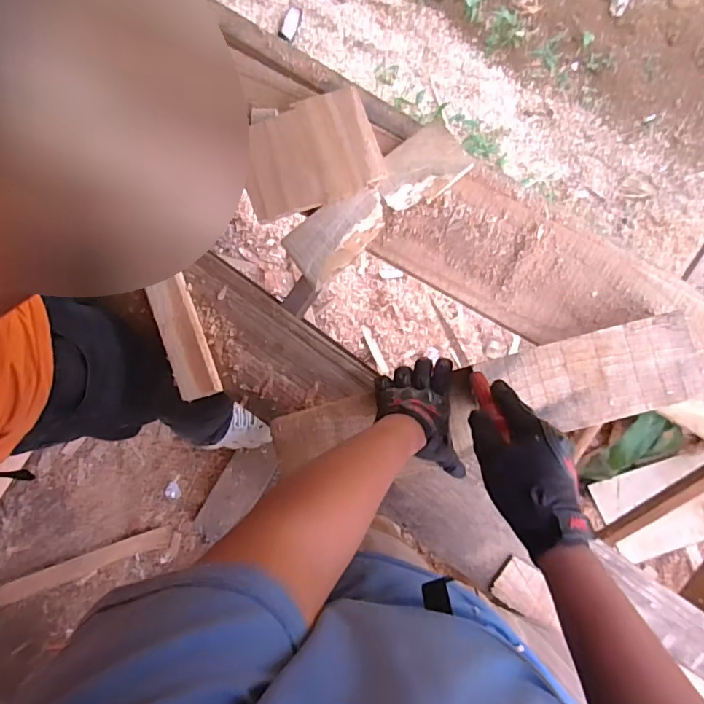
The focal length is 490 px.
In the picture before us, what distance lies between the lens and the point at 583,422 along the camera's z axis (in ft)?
2.112

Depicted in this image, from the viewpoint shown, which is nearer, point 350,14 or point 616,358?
point 616,358

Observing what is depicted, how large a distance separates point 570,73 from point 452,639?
232.0cm

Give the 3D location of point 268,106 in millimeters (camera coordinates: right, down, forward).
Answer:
(-128, -376, 755)

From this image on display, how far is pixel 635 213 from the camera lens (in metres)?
2.001

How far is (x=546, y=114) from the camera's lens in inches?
81.43

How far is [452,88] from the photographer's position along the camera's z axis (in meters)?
2.015

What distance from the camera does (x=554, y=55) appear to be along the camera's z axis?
2.018m

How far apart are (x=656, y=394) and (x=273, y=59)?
0.736 metres

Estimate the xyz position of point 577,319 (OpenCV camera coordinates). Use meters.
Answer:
(0.325, -0.047, 0.710)

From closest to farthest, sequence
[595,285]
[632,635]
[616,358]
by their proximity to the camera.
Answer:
1. [632,635]
2. [616,358]
3. [595,285]

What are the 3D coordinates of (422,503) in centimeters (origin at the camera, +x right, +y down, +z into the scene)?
(10.1, 21.8, 70.6)

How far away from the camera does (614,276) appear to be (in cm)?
71.2

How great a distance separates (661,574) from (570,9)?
207.0cm

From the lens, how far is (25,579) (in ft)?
4.575

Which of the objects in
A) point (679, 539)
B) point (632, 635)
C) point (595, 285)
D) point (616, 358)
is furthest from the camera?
point (679, 539)

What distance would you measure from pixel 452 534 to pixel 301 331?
1.192 feet

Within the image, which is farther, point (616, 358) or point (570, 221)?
point (570, 221)

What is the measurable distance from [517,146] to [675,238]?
2.432 ft

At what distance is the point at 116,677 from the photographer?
0.198 metres

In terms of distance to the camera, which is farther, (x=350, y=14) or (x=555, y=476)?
(x=350, y=14)

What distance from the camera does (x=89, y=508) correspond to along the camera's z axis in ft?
4.489

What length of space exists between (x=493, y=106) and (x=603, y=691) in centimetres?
212.7
